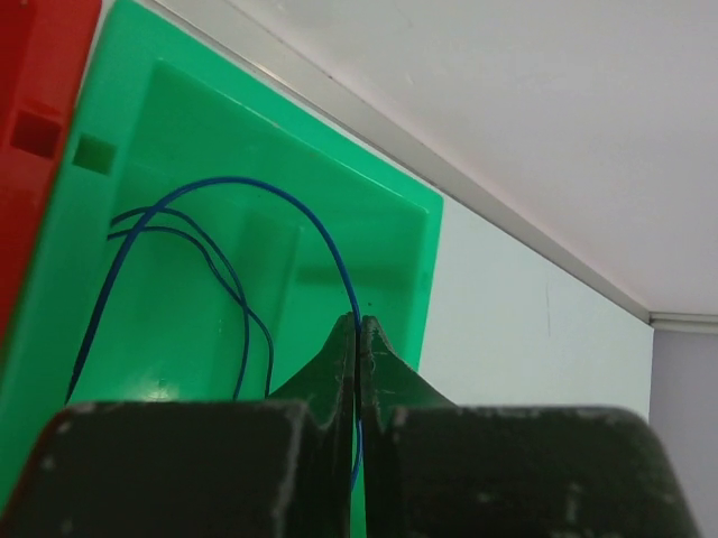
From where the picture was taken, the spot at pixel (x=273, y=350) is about 20 centimeters away.
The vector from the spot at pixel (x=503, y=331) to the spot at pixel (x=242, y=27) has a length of 28 centimeters.
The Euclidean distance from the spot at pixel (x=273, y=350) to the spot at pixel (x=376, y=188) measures 9 centimeters.
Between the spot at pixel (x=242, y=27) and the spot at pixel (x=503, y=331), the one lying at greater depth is the spot at pixel (x=503, y=331).
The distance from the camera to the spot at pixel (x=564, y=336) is 46 centimeters.
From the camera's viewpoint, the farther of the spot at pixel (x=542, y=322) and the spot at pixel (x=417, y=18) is the spot at pixel (x=542, y=322).
